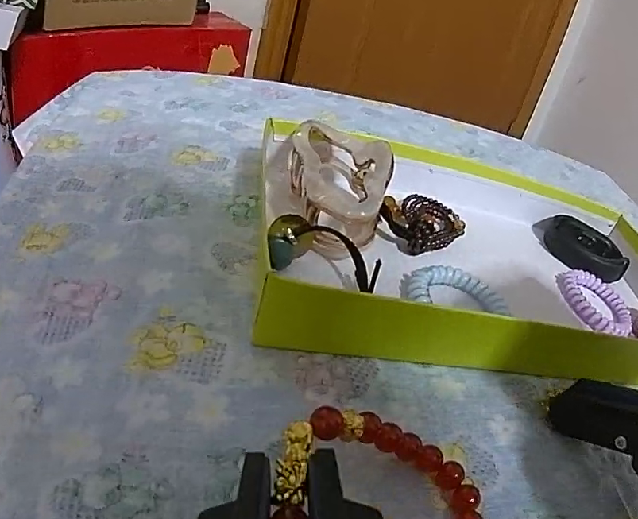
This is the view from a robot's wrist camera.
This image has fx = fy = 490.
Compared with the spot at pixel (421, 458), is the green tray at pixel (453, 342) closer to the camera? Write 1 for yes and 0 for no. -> 0
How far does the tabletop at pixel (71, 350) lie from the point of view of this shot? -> 15.6 centimeters.
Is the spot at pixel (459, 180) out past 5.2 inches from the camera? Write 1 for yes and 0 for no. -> 1
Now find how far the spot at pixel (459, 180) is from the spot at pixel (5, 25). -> 57.3 centimeters.
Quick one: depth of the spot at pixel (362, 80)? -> 108.0 centimeters.
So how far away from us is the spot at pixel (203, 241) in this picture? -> 22.3 centimeters.
